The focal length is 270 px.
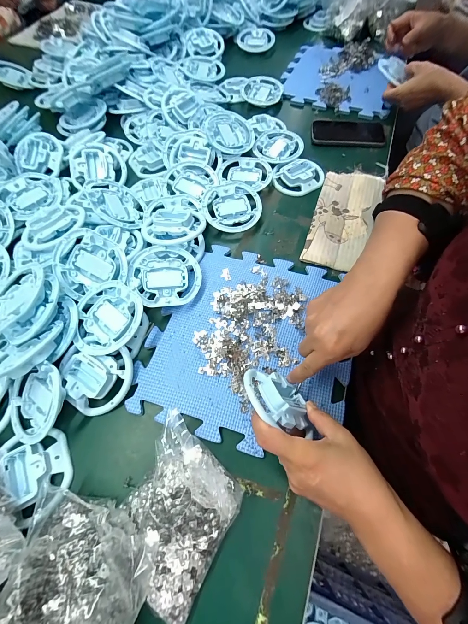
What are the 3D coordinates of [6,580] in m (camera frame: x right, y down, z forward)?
(-0.213, 0.254, 0.275)

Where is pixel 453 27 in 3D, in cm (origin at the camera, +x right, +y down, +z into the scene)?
(49.8, -64.5, 56.4)

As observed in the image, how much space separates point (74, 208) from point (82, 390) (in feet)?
1.04

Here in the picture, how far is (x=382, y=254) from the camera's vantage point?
273 mm

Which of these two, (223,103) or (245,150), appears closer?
(245,150)

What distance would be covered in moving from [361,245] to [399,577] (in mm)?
409

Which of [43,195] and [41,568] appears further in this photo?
[43,195]

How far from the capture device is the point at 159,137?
0.57m

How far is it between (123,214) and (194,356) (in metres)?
0.28

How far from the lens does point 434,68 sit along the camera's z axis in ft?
1.62

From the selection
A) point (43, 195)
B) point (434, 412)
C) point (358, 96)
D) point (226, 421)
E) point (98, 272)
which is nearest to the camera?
point (434, 412)

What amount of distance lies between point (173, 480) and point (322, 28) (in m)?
1.26

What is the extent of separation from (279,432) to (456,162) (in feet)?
1.04

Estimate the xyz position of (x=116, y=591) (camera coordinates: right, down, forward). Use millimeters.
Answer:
(-107, 259, 263)

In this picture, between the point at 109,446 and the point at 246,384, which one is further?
the point at 109,446

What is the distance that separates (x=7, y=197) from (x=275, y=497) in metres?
0.64

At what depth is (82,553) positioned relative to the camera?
27.9cm

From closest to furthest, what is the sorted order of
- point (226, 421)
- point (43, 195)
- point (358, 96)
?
point (226, 421)
point (43, 195)
point (358, 96)

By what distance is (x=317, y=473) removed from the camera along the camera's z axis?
229 millimetres

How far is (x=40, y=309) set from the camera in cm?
38.9

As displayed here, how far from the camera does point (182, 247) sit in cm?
43.9

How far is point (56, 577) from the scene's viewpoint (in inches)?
10.59

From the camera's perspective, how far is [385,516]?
0.21m
